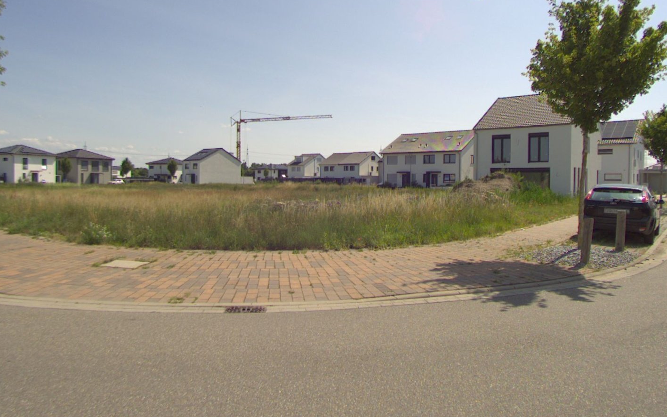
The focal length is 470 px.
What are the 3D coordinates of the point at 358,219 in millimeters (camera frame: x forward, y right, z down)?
(11988, 634, 249)

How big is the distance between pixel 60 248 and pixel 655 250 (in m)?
13.3

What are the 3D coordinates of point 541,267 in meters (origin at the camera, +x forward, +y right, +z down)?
(8.47, 3.68, 1.00)

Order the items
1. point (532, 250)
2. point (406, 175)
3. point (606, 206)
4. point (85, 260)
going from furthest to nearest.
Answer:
point (406, 175), point (606, 206), point (532, 250), point (85, 260)

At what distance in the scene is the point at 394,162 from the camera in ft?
252

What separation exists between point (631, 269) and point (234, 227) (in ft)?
27.6

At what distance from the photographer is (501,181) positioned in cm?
3258

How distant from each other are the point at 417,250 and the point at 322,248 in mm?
1992

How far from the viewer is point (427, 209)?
14.4 meters

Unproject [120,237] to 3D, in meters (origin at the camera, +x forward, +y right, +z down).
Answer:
(10.58, -4.89, 0.64)

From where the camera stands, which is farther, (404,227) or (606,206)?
(606,206)

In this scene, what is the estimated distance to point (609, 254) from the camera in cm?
953

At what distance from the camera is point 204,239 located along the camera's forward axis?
10068 millimetres

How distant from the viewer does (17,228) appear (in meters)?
12.4

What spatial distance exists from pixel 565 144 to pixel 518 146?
365 cm

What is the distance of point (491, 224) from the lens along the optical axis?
44.7 ft

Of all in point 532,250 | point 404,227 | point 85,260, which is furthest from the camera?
point 404,227

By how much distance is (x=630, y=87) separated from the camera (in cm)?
926

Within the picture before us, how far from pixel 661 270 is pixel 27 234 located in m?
14.1

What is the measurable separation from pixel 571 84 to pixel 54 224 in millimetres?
13115

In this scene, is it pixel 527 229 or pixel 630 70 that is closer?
pixel 630 70

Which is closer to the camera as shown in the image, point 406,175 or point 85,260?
point 85,260

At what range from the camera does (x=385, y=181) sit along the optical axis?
251 feet
